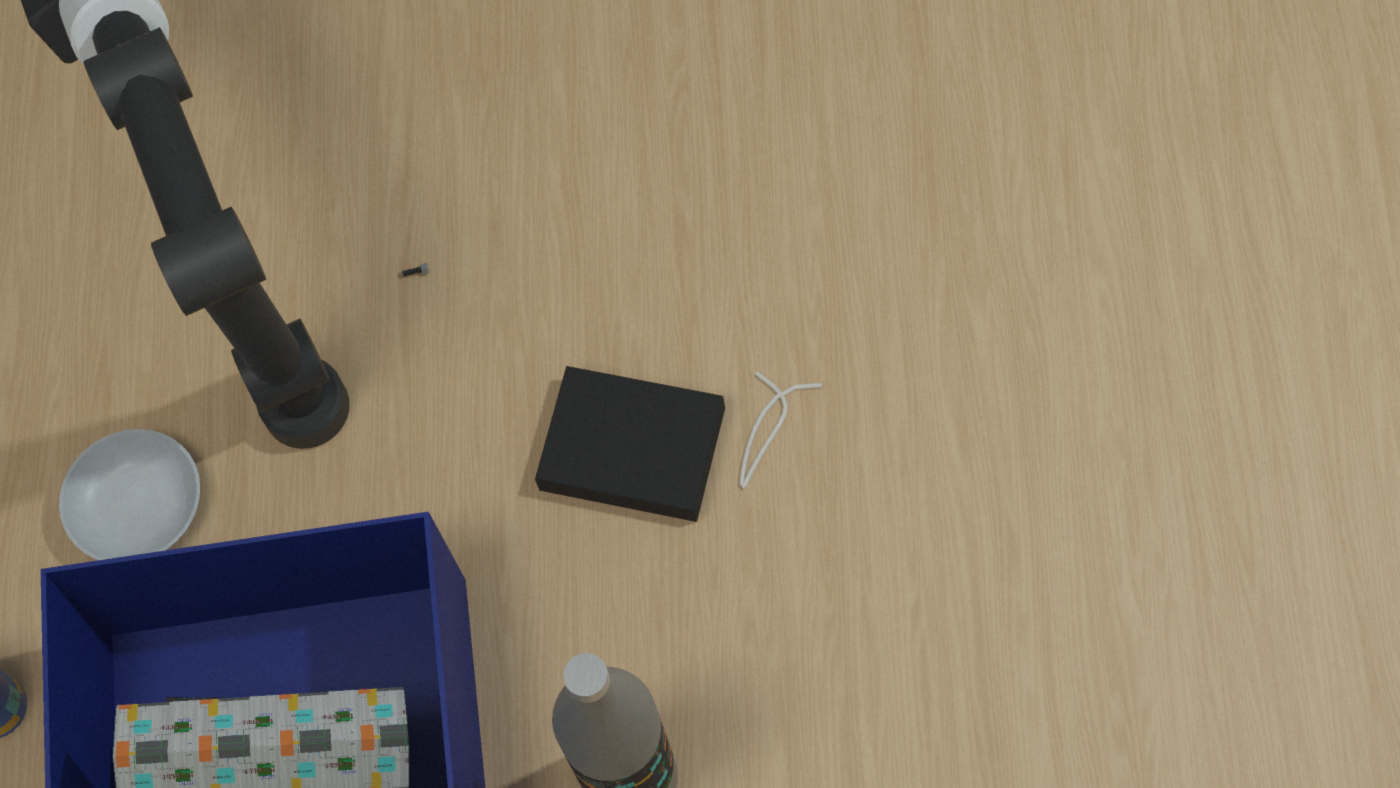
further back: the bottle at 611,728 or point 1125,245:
Point 1125,245.
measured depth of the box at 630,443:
1.95 meters.
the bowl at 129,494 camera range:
1.99 meters.
